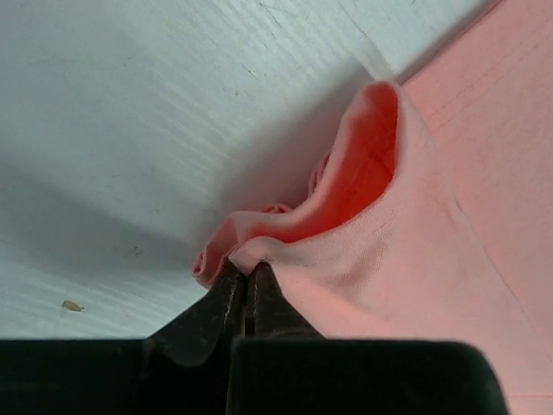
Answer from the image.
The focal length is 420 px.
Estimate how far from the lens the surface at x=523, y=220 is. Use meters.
0.190 m.
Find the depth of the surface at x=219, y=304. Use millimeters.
100 mm.
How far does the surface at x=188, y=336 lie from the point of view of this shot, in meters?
0.080 m.
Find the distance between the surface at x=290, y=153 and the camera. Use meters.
0.132 m.
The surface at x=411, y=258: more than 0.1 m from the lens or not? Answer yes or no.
Yes.
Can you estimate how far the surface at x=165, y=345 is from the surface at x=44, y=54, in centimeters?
7.2 cm.
